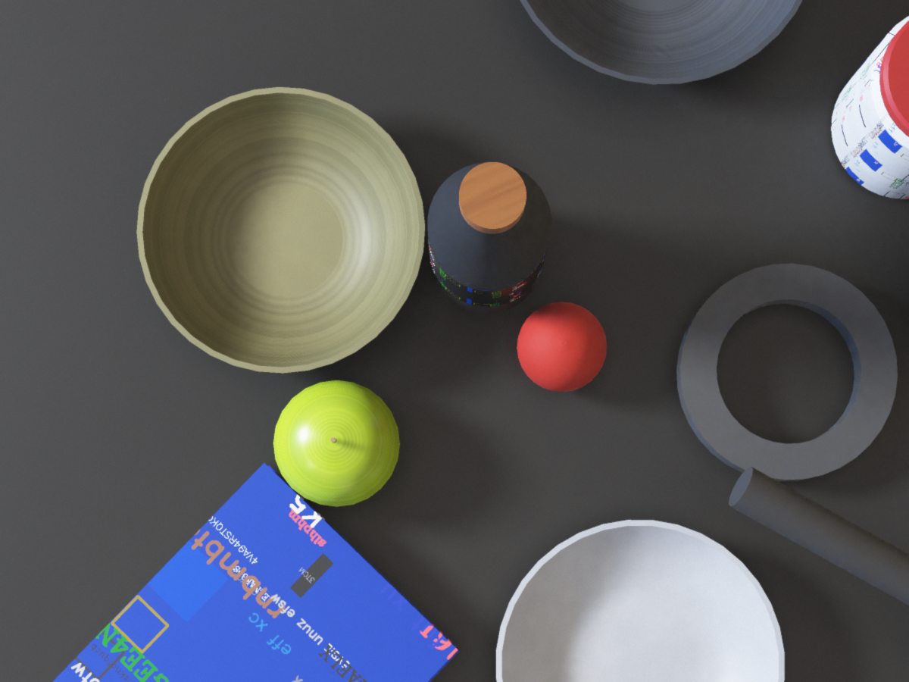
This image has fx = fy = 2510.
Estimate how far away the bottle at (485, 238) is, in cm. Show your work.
True span ≈ 5.8 cm
Edge pixels: (428, 238), (549, 238)
Span in the image = 549 − 428 = 121 px
Depth = focal length × true span ÷ span in the image = 2510 × 5.8 ÷ 121 = 120.3 cm
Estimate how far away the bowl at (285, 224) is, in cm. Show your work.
True span ≈ 14.9 cm
Edge pixels: (181, 333), (380, 126)
Span in the image = √((380 − 181)² + (333 − 126)²) = 287 px
Depth = focal length × true span ÷ span in the image = 2510 × 14.9 ÷ 287 = 130.3 cm
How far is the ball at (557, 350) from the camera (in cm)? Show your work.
True span ≈ 4.6 cm
Edge pixels: (530, 378), (593, 315)
Span in the image = √((593 − 530)² + (378 − 315)²) = 89 px
Depth = focal length × true span ÷ span in the image = 2510 × 4.6 ÷ 89 = 129.7 cm
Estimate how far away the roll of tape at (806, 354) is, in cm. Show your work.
True span ≈ 11.5 cm
Edge pixels: (706, 448), (867, 299)
Span in the image = √((867 − 706)² + (448 − 299)²) = 219 px
Depth = focal length × true span ÷ span in the image = 2510 × 11.5 ÷ 219 = 131.8 cm
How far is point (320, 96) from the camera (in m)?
1.306
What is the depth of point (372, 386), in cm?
134.0
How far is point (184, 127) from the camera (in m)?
1.305
